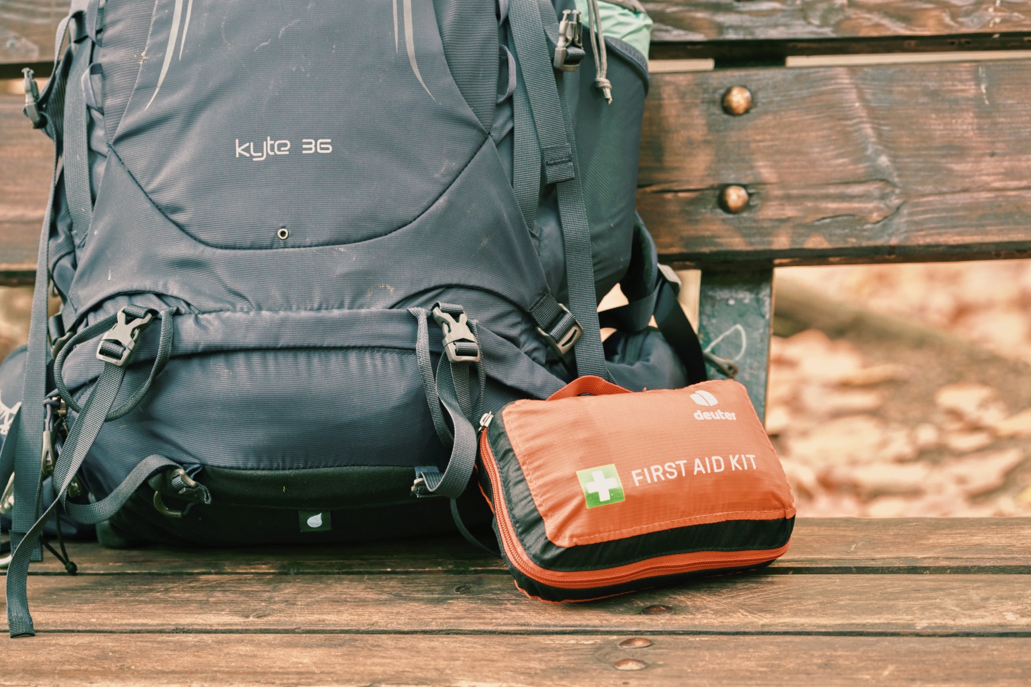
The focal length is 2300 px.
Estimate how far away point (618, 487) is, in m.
1.360
